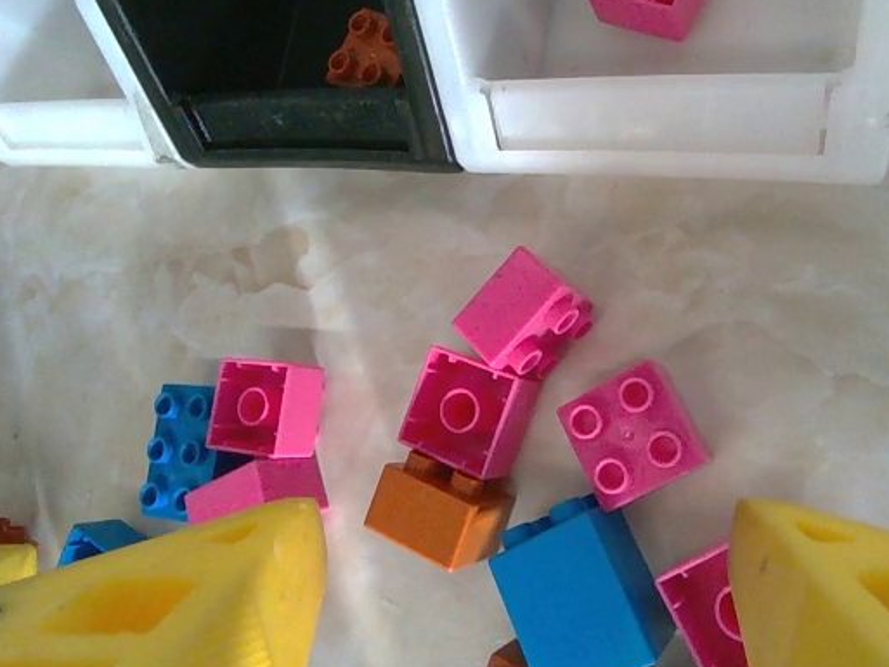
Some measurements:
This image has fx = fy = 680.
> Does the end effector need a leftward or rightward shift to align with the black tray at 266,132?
Left
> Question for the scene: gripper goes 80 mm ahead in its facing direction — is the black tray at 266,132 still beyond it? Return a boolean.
True
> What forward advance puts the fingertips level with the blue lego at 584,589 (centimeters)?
5.1 cm
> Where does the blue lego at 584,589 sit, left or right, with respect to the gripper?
Right
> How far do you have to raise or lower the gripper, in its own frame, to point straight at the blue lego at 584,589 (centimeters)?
7.4 cm down
